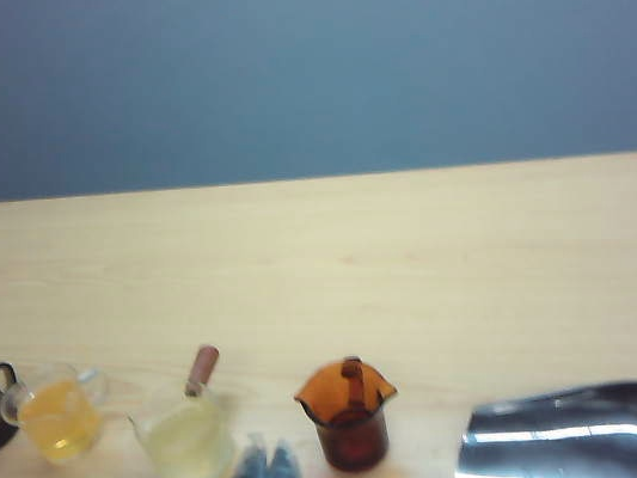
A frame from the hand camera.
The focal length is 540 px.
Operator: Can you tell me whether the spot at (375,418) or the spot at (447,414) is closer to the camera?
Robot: spot at (375,418)
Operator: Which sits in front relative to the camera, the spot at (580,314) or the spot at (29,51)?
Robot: spot at (580,314)
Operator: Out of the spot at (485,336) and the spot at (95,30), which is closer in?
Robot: spot at (485,336)
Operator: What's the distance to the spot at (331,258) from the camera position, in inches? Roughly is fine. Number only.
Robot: 24
